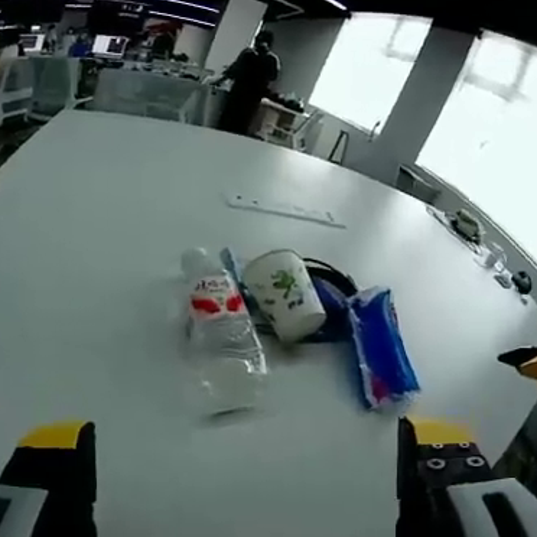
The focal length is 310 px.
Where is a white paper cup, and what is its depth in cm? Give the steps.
Position in the image: (277, 279)
Endpoints: (264, 254), (305, 335)
Size in pixels = sqrt((305 - 264)^2 + (335 - 254)^2) = 91 px
Actual size ≈ 9.3 cm
Distance from the camera = focal length * actual size / size in pixels = 310 * 9.3 / 91 = 31.7 cm
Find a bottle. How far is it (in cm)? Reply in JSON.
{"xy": [227, 354], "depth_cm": 28.5}
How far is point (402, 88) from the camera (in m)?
2.502
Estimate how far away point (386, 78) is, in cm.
270.7
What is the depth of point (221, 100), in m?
2.752
